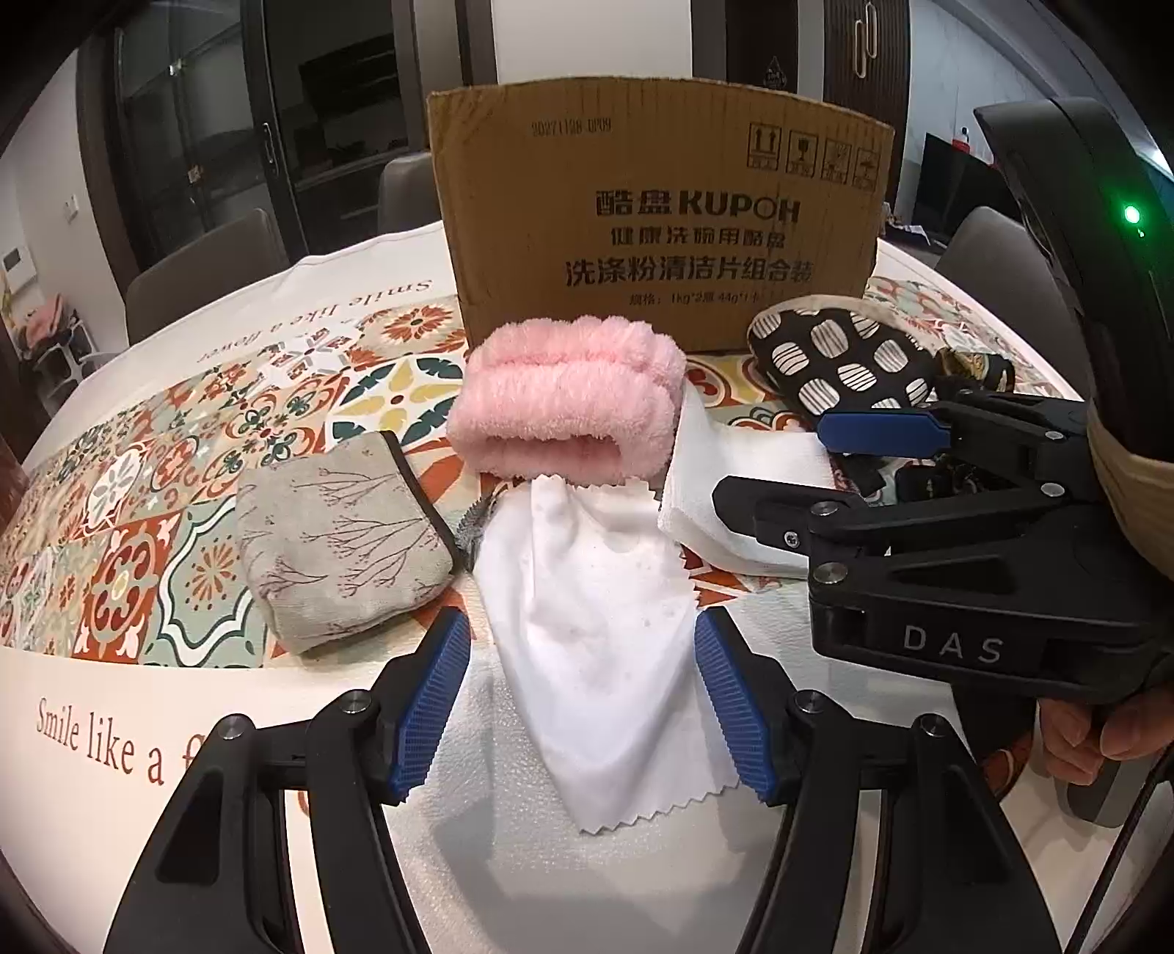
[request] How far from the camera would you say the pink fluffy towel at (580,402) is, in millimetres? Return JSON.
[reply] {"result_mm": 149}
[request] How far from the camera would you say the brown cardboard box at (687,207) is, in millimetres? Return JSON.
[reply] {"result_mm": 170}
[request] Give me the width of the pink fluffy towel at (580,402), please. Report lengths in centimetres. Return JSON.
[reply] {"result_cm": 8.2}
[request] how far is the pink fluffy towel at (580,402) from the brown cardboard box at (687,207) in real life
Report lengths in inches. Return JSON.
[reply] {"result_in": 4.5}
